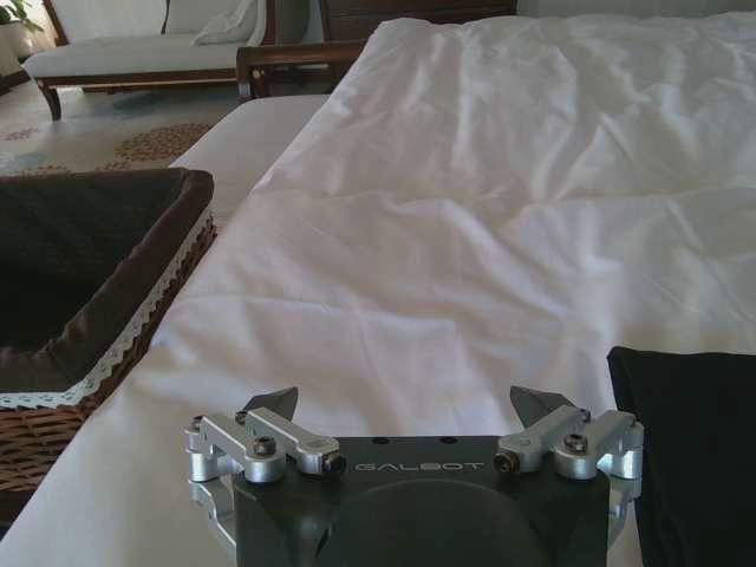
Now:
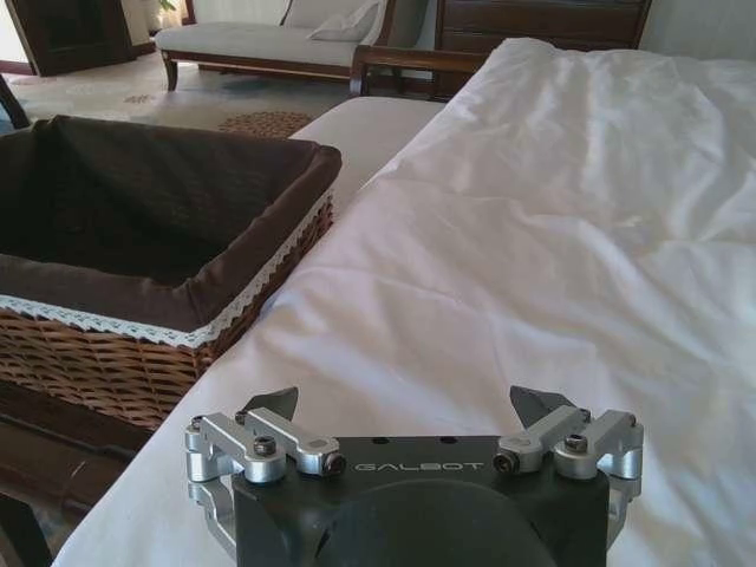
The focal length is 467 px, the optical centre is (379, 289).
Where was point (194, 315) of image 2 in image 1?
[63, 376]
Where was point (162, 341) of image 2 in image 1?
[40, 406]
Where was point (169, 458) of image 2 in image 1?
[37, 527]
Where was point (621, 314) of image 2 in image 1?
[482, 286]
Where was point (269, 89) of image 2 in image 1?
[164, 102]
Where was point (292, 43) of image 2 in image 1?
[176, 51]
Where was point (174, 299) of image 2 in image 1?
[37, 364]
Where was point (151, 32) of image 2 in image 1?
[21, 59]
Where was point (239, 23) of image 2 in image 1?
[116, 37]
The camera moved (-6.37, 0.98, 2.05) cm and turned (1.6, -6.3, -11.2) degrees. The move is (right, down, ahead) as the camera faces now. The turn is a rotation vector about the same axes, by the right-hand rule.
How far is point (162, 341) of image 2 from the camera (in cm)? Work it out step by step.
In image 1: (40, 406)
Lens distortion: small
Without the rotation = (40, 406) rotated by (-1.6, 6.3, 11.2) degrees = (95, 352)
Disparity in x = 95 − 162 = -67 px
Pixels from centre = 95 − 379 = -284 px
Depth = (focal length × move right − pixels from centre × move ahead) / disparity = (467 × (-6.37) − (-284) × 2.05) / (-67) = (-2974.79 − (-582.2)) / (-67) = -2392.59 / (-67) = 35.7 cm
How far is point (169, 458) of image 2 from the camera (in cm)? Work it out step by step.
In image 1: (37, 527)
Lens distortion: small
Without the rotation = (37, 527) rotated by (-1.6, 6.3, 11.2) degrees = (69, 463)
Disparity in x = 69 − 169 = -100 px
Pixels from centre = 69 − 379 = -310 px
Depth = (focal length × move right − pixels from centre × move ahead) / disparity = (467 × (-6.37) − (-310) × 2.05) / (-100) = (-2974.79 − (-635.5)) / (-100) = -2339.29 / (-100) = 23.4 cm
